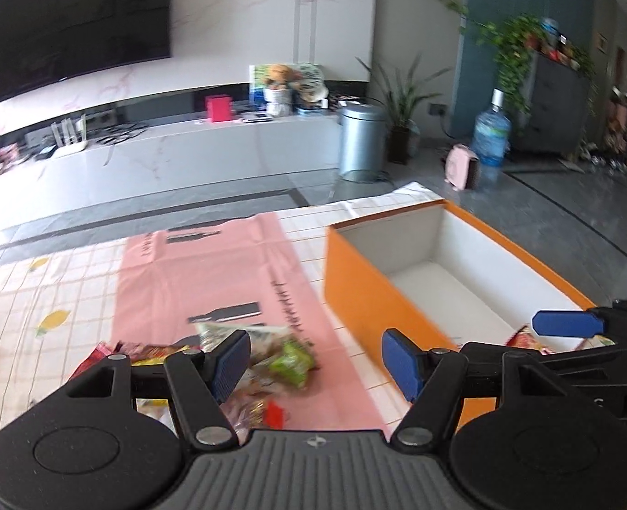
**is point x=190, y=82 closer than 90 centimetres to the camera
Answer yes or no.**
no

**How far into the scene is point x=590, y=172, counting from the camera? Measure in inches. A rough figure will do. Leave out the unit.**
105

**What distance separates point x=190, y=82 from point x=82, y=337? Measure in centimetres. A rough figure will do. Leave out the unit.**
166

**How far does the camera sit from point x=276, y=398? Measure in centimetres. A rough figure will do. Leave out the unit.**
32

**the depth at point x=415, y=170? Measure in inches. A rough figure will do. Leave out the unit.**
80

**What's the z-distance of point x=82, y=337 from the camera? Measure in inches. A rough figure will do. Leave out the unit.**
15

